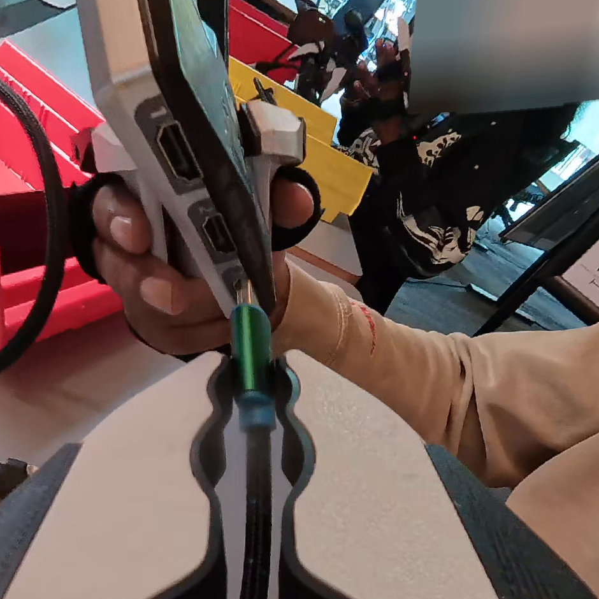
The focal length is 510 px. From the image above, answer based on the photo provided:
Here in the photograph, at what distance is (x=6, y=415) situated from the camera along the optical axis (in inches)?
12.07

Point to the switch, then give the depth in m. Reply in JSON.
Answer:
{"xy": [153, 47], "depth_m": 0.109}

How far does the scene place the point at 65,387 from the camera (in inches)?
13.80

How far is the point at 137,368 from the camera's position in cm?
40.2

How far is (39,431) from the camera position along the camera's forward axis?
0.310 meters

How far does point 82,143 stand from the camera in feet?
0.664

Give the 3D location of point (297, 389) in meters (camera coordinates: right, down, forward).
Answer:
(-0.001, 0.021, 0.109)

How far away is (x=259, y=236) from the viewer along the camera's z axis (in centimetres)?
14.4

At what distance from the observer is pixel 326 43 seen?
4.140 ft

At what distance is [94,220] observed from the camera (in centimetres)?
19.8
